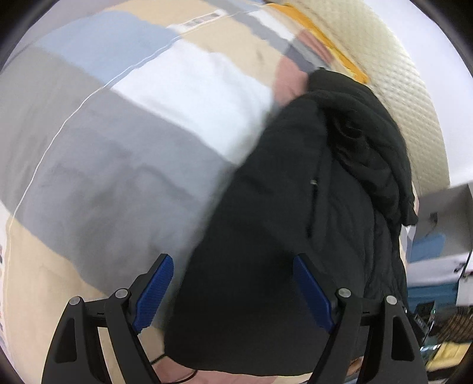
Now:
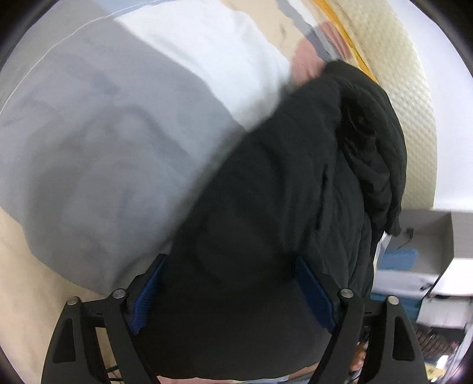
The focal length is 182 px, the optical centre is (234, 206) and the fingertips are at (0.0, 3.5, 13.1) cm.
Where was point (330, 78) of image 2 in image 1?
[304, 99]
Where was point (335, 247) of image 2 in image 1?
[333, 248]
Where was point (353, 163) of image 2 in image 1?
[349, 168]
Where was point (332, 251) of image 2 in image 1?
[331, 253]
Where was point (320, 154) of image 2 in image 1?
[304, 171]
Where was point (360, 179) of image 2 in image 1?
[360, 180]
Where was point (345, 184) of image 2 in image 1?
[343, 189]
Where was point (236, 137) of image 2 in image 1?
[230, 175]
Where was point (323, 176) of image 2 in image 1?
[314, 189]
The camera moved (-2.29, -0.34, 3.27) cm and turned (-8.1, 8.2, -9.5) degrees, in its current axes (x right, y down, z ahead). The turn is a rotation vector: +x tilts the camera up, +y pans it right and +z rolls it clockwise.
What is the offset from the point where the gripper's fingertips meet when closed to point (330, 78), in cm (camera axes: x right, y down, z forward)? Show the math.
Same point in image 1: (304, 99)
Lens distortion: too large to triangulate
Depth: about 15.3 cm
Right of the camera: about 11.5 cm
Down from the camera: about -15.2 cm
Offset = (right, down, depth) - fingertips = (11.5, -15.2, 15.3) - (0.0, 3.5, 13.1) = (11.5, -18.7, 2.2) cm
If I closed now, would that point be between the fingertips? no
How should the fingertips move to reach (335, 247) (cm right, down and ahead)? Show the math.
Same point in image 1: (333, 248)
Lens distortion: large, but it has little effect on this depth
With the camera's turn undone = (333, 248) rotated by (8.1, -8.2, 9.5) degrees = (294, 232)
Shift in x = 294 - 335 = -41 px
Pixels from centre = 294 - 234 = 60 px
Depth = (focal length * move right - pixels from centre * move ahead) / shift = (182 * (-2.29) - 60 * 3.27) / (-41) = (-416.78 - 196.2) / (-41) = -612.98 / (-41) = 15.0 cm
Right of the camera: about 9.5 cm
Down from the camera: about 3.9 cm
Offset = (right, down, depth) - fingertips = (9.5, 3.9, 15.0) - (0.0, 3.5, 13.1) = (9.5, 0.4, 1.9) cm
If I closed now, would that point be between the fingertips? no
